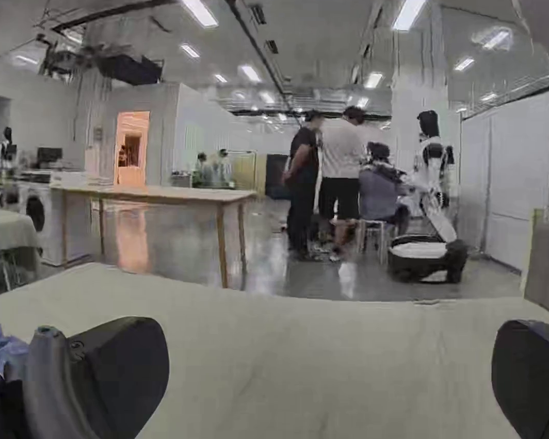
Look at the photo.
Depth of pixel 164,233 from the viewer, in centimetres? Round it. 441 centimetres
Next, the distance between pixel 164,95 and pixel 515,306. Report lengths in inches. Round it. 308 inches
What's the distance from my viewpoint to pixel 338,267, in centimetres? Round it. 295 centimetres
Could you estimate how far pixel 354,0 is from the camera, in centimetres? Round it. 506 centimetres
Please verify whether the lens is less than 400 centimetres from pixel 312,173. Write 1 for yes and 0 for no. 1
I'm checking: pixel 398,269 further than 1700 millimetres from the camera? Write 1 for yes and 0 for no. 1
